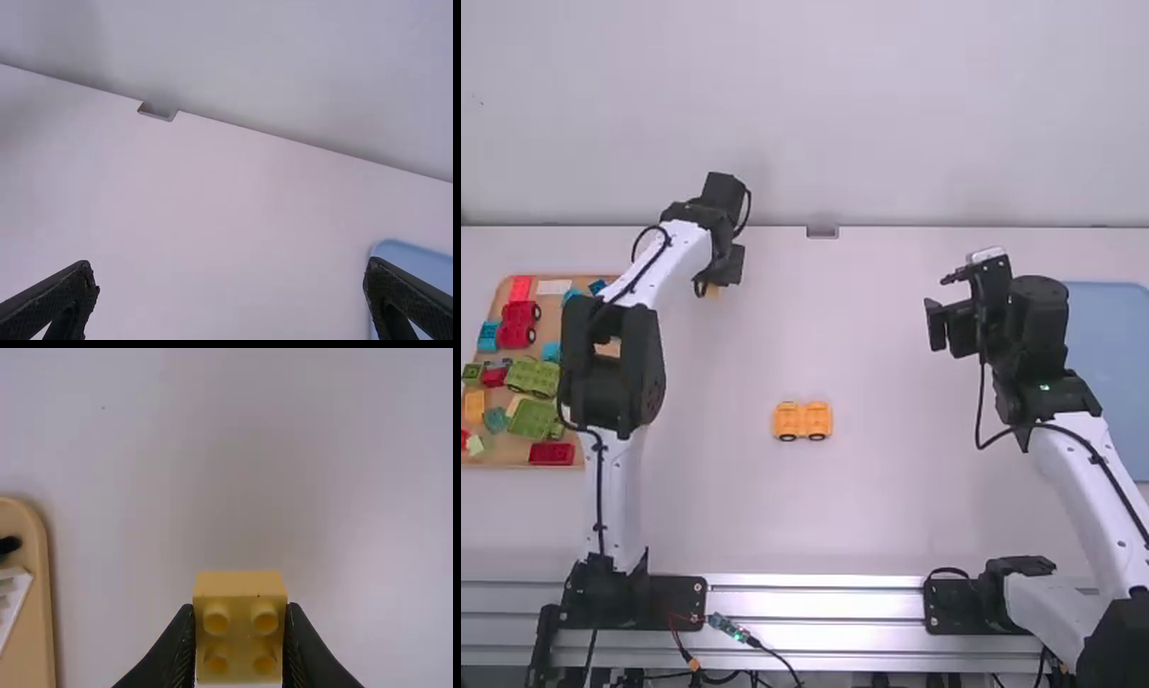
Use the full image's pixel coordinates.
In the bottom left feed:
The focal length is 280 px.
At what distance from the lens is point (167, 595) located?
0.627 ft

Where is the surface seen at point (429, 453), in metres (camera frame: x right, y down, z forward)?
(0.106, -0.036, 0.148)

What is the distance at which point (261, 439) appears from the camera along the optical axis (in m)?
0.168

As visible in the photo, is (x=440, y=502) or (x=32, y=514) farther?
(x=32, y=514)

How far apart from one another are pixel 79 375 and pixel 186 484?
11.3 cm

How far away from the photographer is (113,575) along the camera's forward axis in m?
0.201

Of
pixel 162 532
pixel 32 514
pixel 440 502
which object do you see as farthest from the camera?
pixel 32 514

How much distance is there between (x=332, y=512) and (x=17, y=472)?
9.31 inches

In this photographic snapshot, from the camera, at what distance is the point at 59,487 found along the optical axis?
0.206 metres

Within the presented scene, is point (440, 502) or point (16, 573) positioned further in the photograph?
point (16, 573)

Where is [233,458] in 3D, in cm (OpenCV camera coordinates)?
(0.1, -3.9, 17.3)

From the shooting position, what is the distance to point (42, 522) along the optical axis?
212 mm

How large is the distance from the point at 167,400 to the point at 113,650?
0.184 meters

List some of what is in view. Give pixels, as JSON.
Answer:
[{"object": "yellow block", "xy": [239, 628]}]

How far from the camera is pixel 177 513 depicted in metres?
0.185

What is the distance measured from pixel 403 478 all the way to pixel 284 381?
0.289 feet

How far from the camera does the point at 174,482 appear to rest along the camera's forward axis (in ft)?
0.603

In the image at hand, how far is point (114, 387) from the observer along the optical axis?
189 mm
